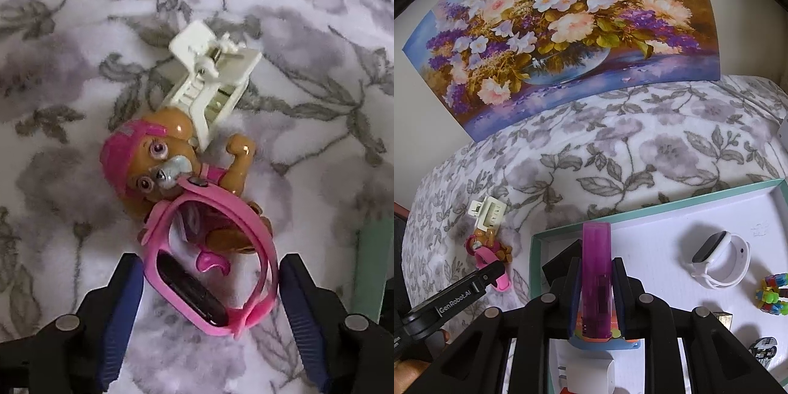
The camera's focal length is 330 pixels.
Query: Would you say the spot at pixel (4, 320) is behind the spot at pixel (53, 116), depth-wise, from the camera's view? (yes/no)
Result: no
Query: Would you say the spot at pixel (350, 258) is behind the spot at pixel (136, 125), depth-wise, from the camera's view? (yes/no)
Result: yes
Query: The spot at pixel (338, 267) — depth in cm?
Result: 15.9
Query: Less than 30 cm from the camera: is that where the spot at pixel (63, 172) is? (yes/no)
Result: yes
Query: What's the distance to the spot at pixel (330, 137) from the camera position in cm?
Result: 17.3
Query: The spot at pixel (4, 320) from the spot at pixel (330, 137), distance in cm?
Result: 19.9
